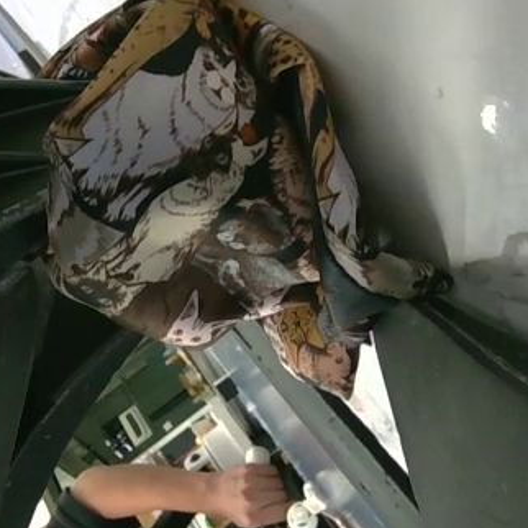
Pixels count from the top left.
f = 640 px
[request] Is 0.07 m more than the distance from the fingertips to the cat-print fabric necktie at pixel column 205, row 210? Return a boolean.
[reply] true
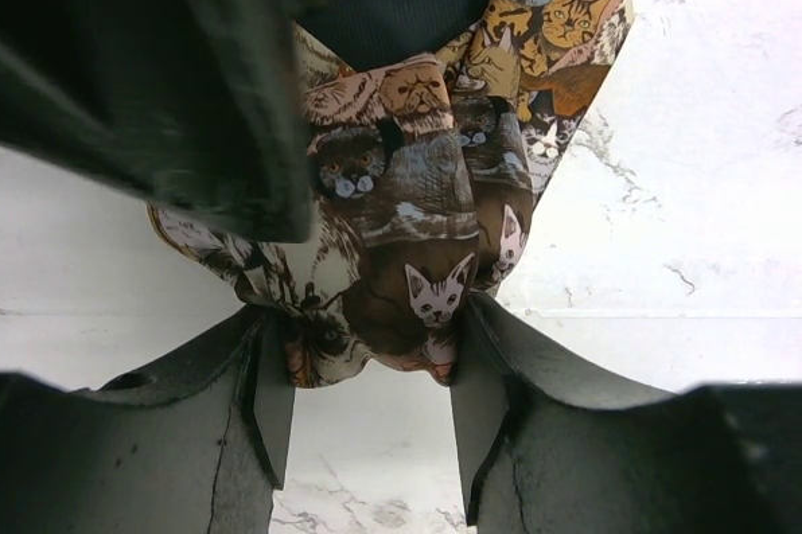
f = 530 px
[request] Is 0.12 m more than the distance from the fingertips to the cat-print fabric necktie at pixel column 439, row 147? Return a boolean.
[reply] true
